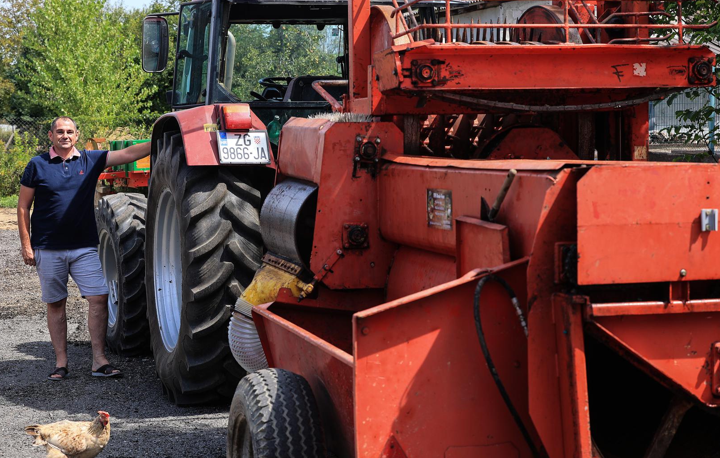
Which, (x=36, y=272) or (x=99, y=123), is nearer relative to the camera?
(x=36, y=272)

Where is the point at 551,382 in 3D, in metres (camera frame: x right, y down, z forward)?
(0.55, 0.44, 2.49)

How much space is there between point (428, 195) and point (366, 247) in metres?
0.62

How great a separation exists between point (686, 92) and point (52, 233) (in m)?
4.23

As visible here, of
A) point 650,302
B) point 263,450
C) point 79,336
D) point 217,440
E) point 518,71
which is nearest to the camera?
point 650,302

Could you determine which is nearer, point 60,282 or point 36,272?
point 60,282

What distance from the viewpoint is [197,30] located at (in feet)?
19.0

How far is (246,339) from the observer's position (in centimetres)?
415

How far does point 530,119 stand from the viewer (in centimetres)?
403

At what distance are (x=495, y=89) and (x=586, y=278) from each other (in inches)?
53.5

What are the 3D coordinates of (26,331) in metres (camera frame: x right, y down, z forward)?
(-2.89, 0.89, 7.46)

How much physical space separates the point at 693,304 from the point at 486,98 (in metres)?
1.54

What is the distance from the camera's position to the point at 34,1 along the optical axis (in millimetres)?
35825

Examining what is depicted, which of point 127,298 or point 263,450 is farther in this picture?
point 127,298

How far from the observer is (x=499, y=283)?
2.57m

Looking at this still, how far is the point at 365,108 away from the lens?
4040 mm

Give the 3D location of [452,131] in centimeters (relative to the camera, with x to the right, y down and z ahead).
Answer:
(45, -47, 416)

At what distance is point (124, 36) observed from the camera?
23942mm

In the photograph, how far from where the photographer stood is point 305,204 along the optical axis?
3.86 m

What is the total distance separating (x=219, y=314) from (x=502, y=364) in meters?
2.42

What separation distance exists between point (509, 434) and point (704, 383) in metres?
0.58

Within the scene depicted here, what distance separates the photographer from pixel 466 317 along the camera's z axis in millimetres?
2615

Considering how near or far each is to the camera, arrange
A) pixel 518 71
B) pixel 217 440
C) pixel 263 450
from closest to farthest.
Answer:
pixel 263 450 → pixel 518 71 → pixel 217 440
